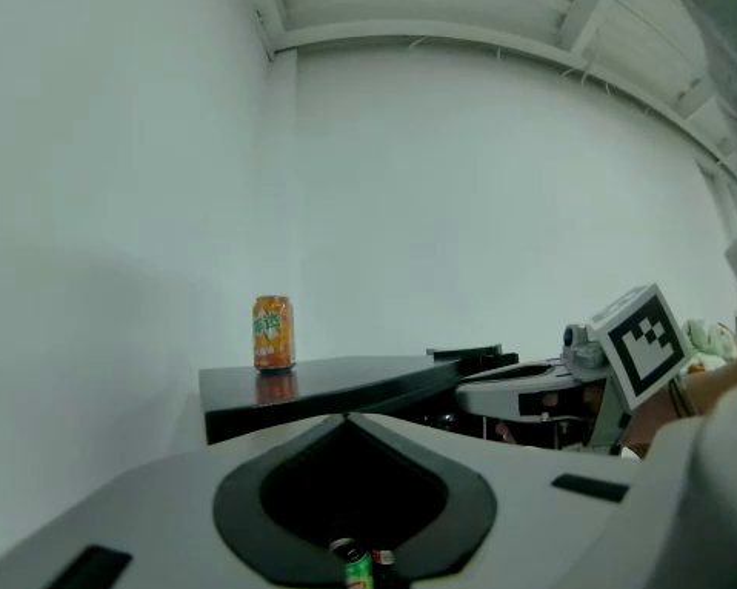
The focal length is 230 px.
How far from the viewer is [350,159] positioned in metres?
0.868

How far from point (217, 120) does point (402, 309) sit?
2.792ft

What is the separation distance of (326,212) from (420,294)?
0.448 meters

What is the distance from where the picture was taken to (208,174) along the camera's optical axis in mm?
501

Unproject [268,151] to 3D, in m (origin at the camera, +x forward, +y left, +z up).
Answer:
(0.809, 0.397, 0.593)

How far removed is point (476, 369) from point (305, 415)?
0.942ft

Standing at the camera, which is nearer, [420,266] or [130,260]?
[130,260]

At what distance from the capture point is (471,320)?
0.782 m

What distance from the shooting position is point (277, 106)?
0.862 meters

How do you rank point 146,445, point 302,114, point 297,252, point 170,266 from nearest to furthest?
point 146,445, point 170,266, point 297,252, point 302,114

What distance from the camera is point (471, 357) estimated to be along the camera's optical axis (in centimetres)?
33.5

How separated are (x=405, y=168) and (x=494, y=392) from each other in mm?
906

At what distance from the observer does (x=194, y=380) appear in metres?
0.407

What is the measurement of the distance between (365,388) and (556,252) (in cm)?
104.1

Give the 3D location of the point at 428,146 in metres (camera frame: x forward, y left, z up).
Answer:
(0.894, -0.268, 0.628)

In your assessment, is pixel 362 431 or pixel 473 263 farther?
pixel 473 263

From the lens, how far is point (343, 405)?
0.186 m

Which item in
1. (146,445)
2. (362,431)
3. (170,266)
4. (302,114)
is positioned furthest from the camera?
(302,114)

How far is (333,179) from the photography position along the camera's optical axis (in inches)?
33.38

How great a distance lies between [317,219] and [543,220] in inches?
36.82

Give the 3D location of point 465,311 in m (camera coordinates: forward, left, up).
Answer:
(0.786, -0.336, -0.058)

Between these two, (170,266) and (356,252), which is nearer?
(170,266)

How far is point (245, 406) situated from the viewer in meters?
0.139
